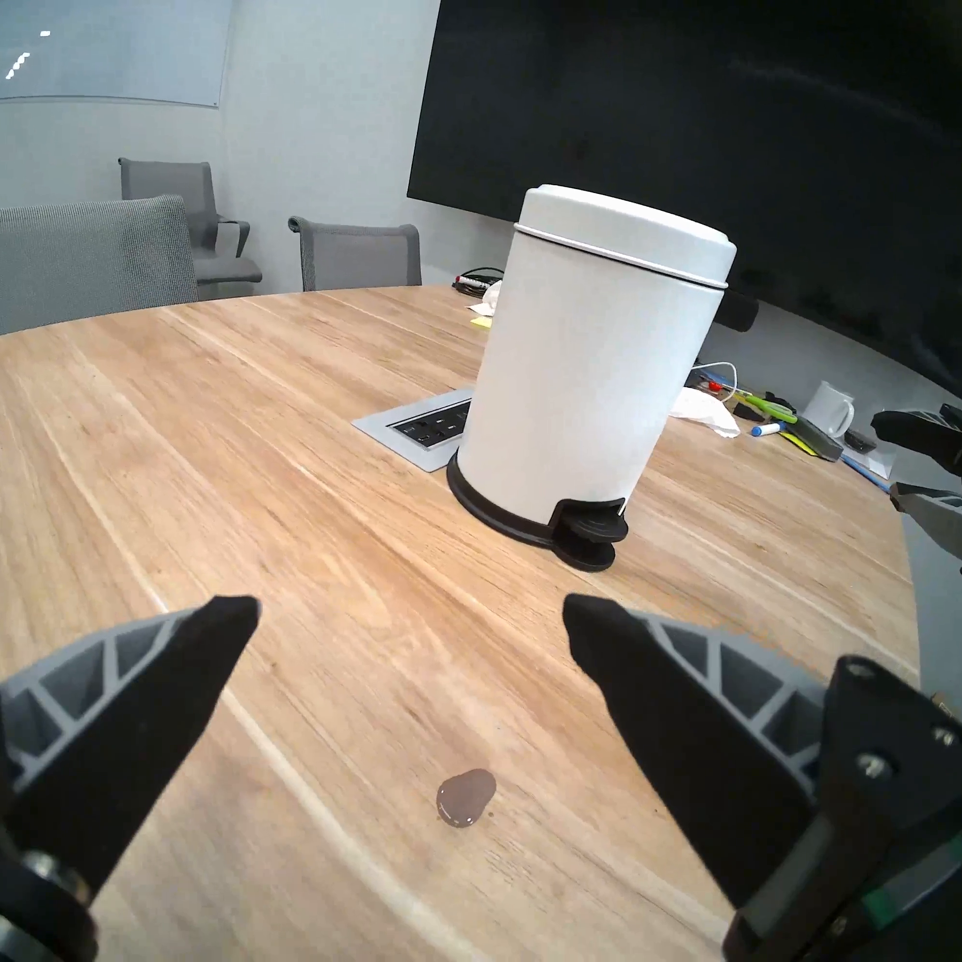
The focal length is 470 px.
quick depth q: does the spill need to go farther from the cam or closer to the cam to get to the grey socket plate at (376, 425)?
farther
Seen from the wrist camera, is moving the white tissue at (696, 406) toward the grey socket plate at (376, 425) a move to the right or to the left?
left
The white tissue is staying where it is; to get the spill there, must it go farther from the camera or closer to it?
farther
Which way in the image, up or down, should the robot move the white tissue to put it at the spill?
down
